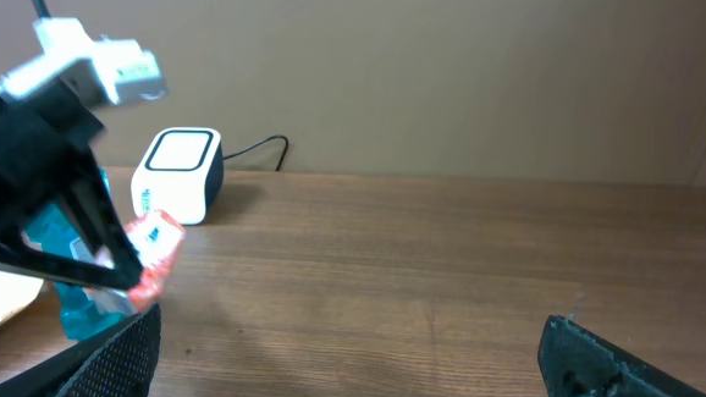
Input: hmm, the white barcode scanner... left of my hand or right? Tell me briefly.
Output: To center on the white barcode scanner, the arm must translate left.
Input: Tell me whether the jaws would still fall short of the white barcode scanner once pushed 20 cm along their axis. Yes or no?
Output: yes
